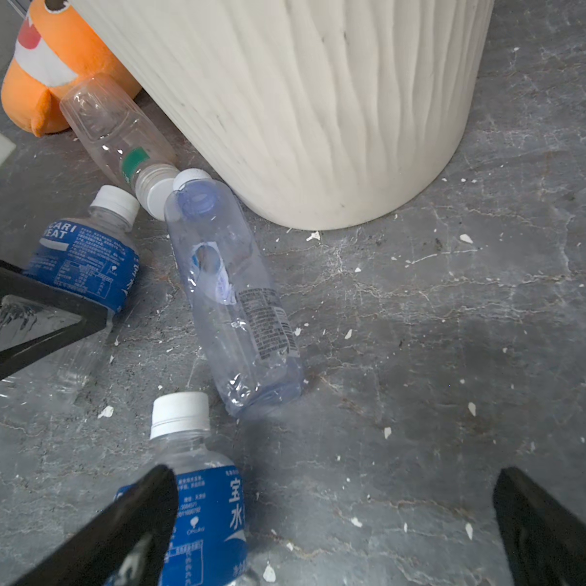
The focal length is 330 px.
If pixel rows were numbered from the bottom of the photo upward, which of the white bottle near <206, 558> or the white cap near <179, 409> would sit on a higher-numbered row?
the white cap

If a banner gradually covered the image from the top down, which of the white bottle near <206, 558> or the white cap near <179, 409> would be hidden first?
the white cap

